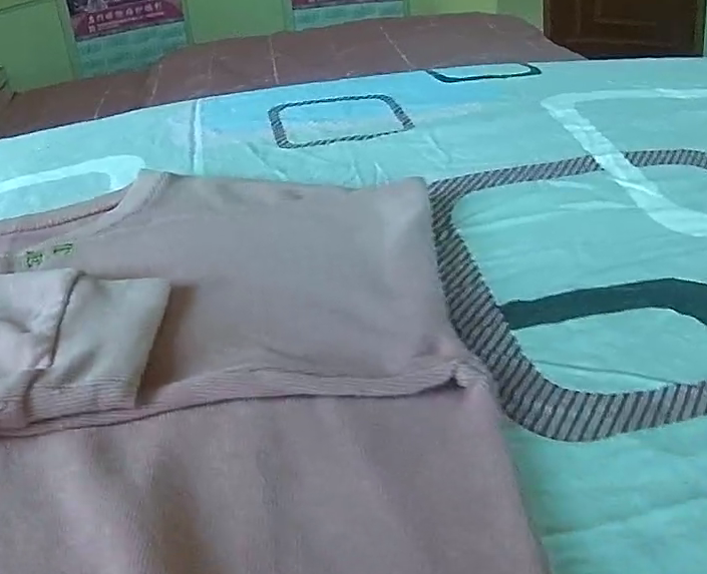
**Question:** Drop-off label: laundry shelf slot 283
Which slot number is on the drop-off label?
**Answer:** slot 283

**Question:** Tell me how far into the scene the spot at pixel (647, 284) sits, measured from the camera. Reply in plain English.
**Answer:** By my estimate, the spot at pixel (647, 284) is 14.7 inches from the camera.

**Question:** From the camera, how far is the spot at pixel (653, 463)? Reply in plain English.
**Answer:** From where the picture was taken, the spot at pixel (653, 463) is about 10.3 inches away.

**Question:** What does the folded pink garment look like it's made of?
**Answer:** soft knit fabric

**Question:** Is the spot at pixel (307, 505) farther from the camera than the spot at pixel (485, 151), or is it the other way around? Reply in plain English.
**Answer:** Between the spot at pixel (307, 505) and the spot at pixel (485, 151), the object deeper in the scene is the spot at pixel (485, 151).

**Question:** Please tell me the depth of the pink sweater seen at (91, 550) as seen from the camera. Reply in plain English.
**Answer:** The distance from the camera to the pink sweater seen at (91, 550) is 9.0 inches.

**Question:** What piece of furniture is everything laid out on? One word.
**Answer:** bed

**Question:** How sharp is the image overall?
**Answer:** somewhat soft and grainy

